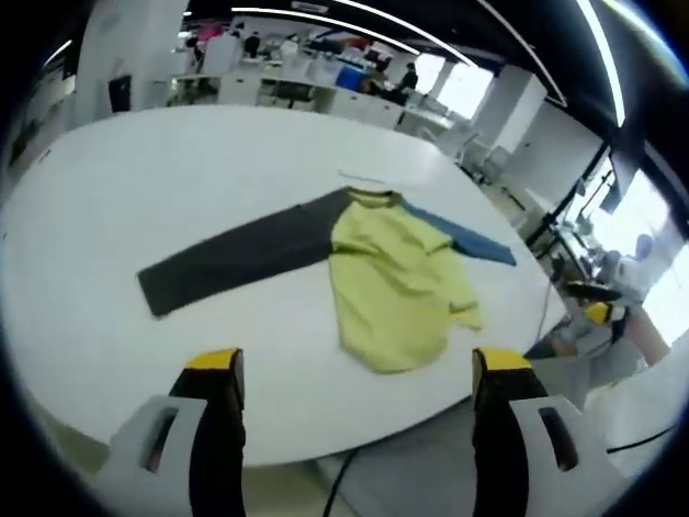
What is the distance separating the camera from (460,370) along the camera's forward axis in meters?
0.311

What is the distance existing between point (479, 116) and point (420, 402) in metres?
5.047

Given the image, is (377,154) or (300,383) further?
(377,154)

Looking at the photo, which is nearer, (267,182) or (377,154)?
(267,182)

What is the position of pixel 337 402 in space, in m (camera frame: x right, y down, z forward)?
(-0.011, 0.173, 0.242)

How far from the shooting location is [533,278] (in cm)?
58.9

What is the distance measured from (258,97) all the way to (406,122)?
2.401 m

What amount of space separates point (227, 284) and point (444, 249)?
454mm

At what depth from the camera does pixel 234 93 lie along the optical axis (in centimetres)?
162.4

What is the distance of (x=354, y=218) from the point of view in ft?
1.555

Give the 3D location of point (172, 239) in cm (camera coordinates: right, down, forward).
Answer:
(-28.8, -2.9, 31.1)

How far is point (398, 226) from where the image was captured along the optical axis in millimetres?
490

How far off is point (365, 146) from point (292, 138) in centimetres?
28.7

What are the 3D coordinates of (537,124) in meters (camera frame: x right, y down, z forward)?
(4.026, -2.820, 2.993)

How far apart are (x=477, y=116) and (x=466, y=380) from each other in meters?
5.026

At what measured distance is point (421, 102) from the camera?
9.822 feet

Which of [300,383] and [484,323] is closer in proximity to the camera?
[300,383]

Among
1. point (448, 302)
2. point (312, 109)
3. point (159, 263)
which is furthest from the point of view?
point (312, 109)

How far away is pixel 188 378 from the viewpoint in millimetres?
74

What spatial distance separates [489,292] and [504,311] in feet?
0.192

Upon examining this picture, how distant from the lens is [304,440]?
0.199 m

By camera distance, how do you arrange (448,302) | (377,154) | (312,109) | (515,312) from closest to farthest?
1. (448,302)
2. (515,312)
3. (377,154)
4. (312,109)

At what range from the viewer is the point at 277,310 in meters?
0.302
